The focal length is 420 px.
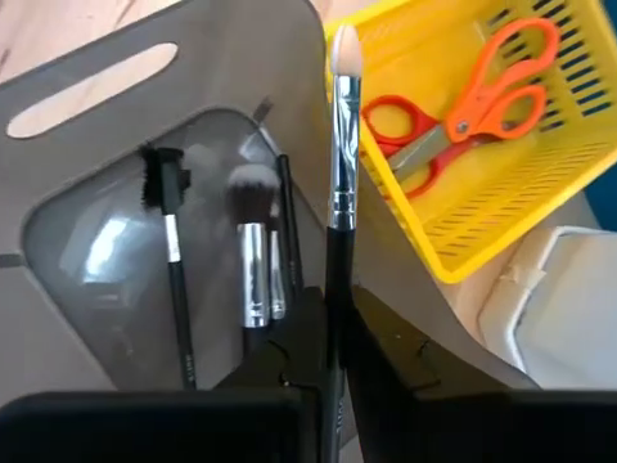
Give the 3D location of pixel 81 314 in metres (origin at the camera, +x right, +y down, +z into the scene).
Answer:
(-0.097, 0.035, 0.174)

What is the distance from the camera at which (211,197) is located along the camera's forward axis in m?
0.194

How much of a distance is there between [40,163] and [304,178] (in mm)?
116

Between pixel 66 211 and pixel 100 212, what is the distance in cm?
1.4

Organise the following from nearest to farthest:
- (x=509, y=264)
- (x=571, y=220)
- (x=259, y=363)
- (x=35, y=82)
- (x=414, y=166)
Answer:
(x=259, y=363) < (x=35, y=82) < (x=414, y=166) < (x=509, y=264) < (x=571, y=220)

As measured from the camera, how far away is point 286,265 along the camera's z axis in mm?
198

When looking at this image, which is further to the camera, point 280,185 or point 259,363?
point 280,185

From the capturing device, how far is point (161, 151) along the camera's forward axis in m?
0.180

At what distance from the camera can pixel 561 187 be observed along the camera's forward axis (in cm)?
19.7

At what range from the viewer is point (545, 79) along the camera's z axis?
237 millimetres

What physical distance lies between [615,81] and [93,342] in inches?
11.08

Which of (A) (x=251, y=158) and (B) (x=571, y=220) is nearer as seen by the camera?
(A) (x=251, y=158)

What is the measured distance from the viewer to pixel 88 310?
0.175 metres

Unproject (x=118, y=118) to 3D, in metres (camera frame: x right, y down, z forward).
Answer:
(-0.084, -0.050, 0.182)

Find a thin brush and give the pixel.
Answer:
[334,167]

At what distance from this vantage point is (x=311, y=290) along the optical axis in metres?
0.103

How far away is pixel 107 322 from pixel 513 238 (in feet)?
0.589

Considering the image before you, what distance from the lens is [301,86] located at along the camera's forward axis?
173mm
